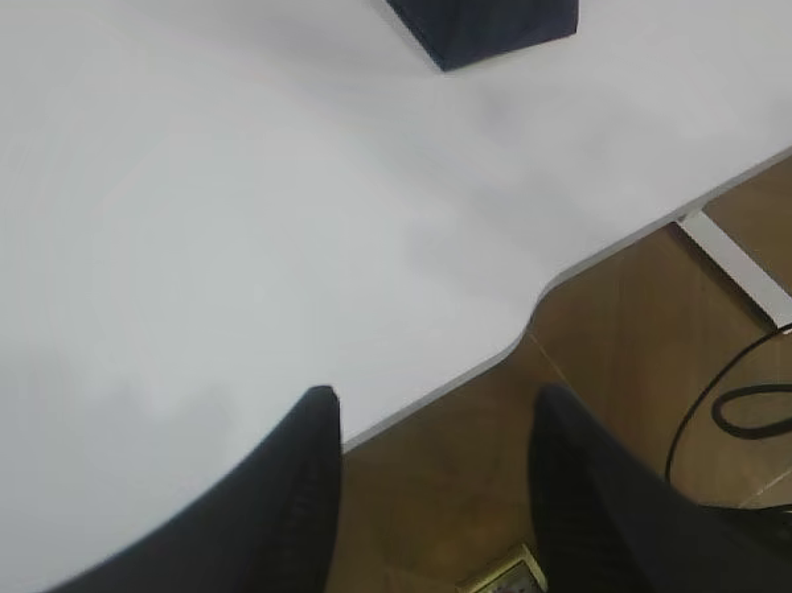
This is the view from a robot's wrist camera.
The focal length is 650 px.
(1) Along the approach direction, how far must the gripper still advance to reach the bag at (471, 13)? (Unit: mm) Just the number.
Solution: 422
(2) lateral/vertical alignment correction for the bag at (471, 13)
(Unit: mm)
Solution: 31 to the right, 73 up
